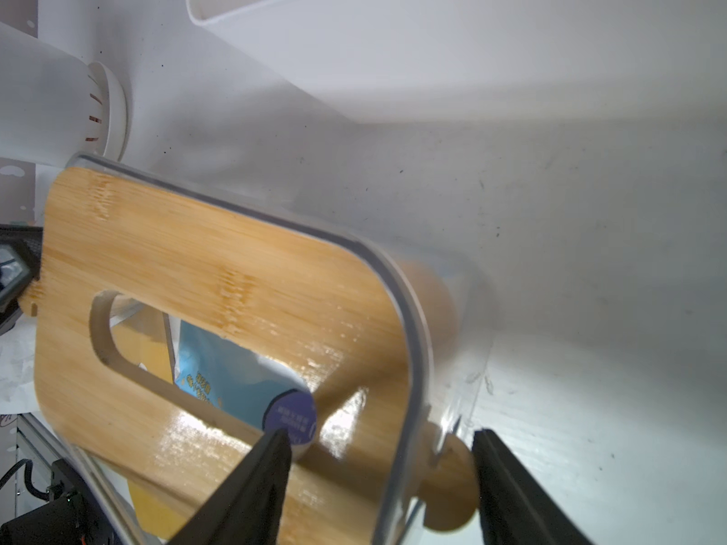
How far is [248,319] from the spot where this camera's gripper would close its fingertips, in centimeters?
5.5

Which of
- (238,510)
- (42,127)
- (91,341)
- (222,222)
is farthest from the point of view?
(42,127)

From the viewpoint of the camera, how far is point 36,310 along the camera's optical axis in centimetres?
15.5

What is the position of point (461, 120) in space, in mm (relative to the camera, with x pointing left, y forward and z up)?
(-50, 150, 71)

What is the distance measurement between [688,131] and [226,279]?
6.85 inches

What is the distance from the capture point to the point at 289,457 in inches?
3.81

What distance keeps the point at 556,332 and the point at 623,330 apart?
24 mm

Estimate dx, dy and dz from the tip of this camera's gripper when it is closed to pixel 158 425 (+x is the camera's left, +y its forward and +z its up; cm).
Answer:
(8.2, 2.4, -0.4)

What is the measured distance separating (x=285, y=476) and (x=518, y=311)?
4.47 inches

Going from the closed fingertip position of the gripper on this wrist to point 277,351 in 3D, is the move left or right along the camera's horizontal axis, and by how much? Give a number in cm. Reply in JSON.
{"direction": "left", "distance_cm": 3.1}

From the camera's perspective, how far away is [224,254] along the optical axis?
104mm

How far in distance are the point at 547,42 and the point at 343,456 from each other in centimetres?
12.3

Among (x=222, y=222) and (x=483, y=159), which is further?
(x=483, y=159)

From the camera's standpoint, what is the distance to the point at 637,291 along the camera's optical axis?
116 millimetres

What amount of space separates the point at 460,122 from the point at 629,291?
4.01 inches

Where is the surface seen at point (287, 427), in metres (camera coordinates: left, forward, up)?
(0.028, 0.117, -0.054)

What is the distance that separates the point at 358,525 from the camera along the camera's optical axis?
8.9 cm

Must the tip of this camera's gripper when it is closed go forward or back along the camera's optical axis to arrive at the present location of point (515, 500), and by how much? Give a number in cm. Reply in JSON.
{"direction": "back", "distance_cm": 3.0}

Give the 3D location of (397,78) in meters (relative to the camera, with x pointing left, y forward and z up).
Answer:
(-0.014, 0.120, 0.071)

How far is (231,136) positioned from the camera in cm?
25.0

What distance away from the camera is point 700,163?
0.11m

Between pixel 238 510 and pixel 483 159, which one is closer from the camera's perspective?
pixel 238 510

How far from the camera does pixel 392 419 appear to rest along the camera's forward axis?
8.2 cm

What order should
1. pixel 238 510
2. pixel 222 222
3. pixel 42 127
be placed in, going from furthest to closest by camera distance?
pixel 42 127 > pixel 222 222 > pixel 238 510

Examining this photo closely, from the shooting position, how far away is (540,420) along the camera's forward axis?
0.14 m

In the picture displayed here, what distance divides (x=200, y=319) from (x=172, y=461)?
5.1 cm
